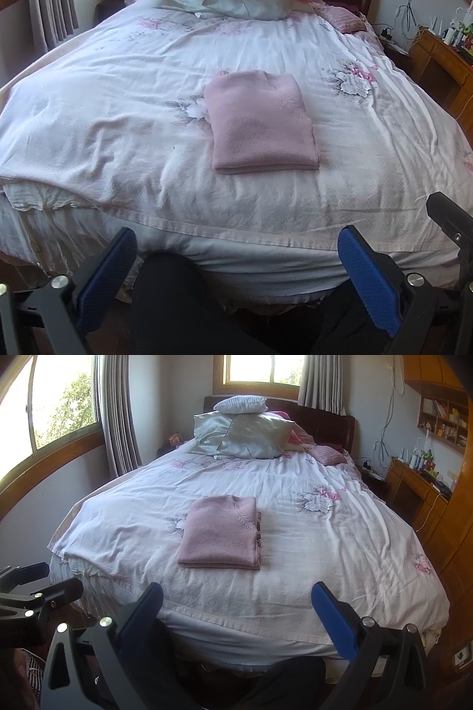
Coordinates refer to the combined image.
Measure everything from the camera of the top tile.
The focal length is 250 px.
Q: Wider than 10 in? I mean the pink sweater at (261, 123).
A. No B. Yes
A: A
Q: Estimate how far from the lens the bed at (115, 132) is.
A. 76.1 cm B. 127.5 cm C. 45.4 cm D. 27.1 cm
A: C
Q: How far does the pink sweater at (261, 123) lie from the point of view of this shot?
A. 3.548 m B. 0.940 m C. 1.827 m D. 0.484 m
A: D
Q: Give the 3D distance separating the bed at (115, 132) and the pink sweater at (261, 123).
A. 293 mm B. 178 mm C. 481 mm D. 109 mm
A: A
